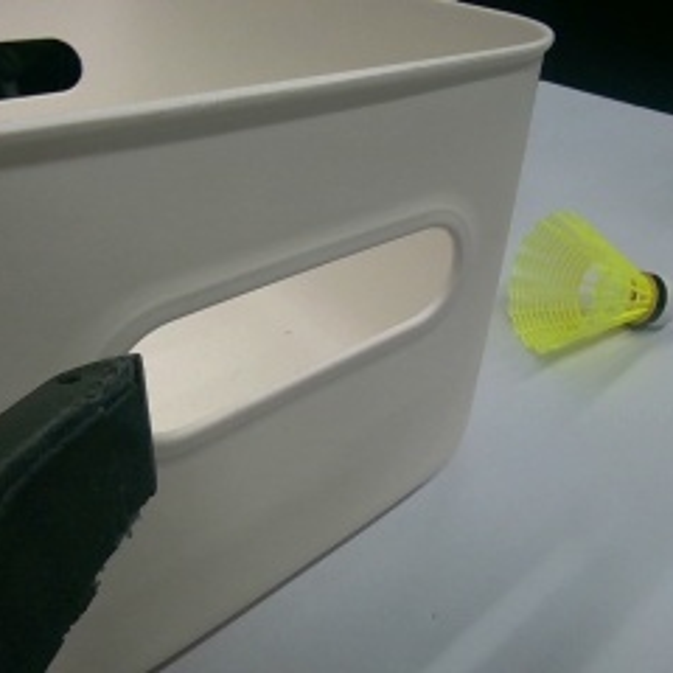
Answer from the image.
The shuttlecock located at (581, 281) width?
6.0 centimetres
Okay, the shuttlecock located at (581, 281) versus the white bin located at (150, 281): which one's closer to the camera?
The white bin
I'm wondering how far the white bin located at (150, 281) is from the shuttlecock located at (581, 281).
23.0 centimetres
